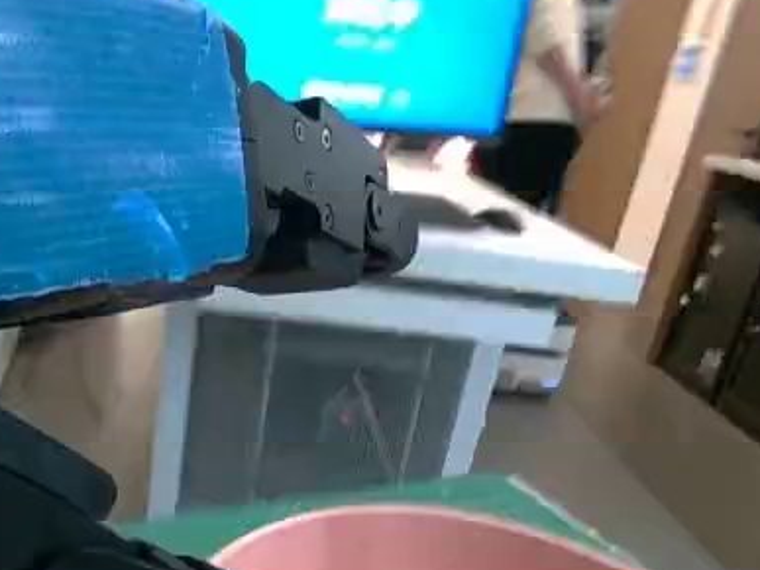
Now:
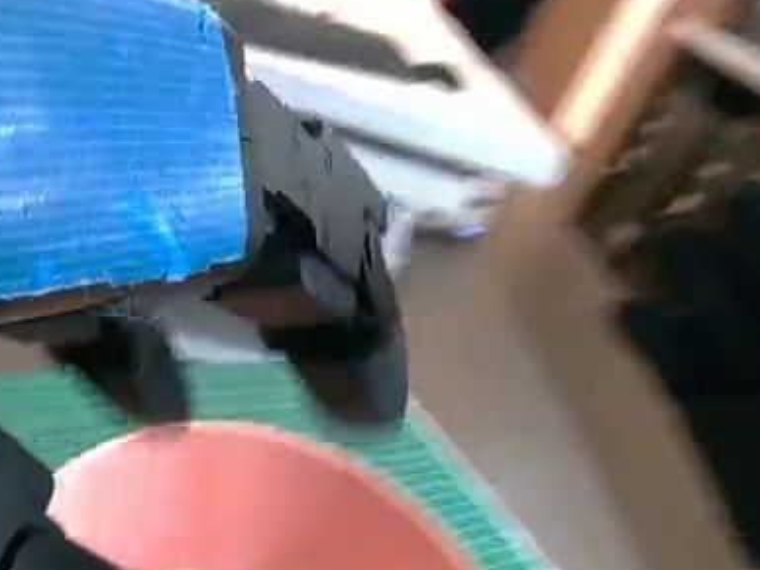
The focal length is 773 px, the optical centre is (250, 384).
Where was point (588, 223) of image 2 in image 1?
[666, 362]
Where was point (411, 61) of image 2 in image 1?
[467, 213]
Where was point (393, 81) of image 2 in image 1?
[454, 231]
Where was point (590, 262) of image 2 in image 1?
[679, 395]
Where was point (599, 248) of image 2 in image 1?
[685, 386]
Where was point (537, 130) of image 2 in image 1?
[606, 255]
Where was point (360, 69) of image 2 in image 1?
[418, 223]
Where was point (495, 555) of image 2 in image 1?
out of view
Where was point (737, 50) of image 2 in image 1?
out of view
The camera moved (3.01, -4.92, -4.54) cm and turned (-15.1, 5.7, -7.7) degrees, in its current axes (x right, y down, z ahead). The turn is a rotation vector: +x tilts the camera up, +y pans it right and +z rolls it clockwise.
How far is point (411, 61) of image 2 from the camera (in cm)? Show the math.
In image 1: (467, 213)
Lens distortion: small
Corrected for the turn = (467, 213) rotated by (15.1, -5.7, 7.7) degrees = (439, 18)
Parallax in y = 18 - 61 = -43 px
Pixels from centre = 18 - 384 = -366 px
Depth = (focal length * move down - pixels from centre * move ahead) / parallax = (773 * (-4.92) - (-366) * (-4.54)) / (-43) = (-3803.16 - 1661.64) / (-43) = -5464.8 / (-43) = 127.1 cm
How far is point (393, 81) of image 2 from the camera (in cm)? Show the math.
In image 1: (454, 231)
Lens distortion: small
Corrected for the turn = (454, 231) rotated by (15.1, -5.7, 7.7) degrees = (421, 36)
Parallax in y = 36 - 81 = -45 px
Pixels from centre = 36 - 384 = -348 px
Depth = (focal length * move down - pixels from centre * move ahead) / parallax = (773 * (-4.92) - (-348) * (-4.54)) / (-45) = (-3803.16 - 1579.92) / (-45) = -5383.08 / (-45) = 119.6 cm
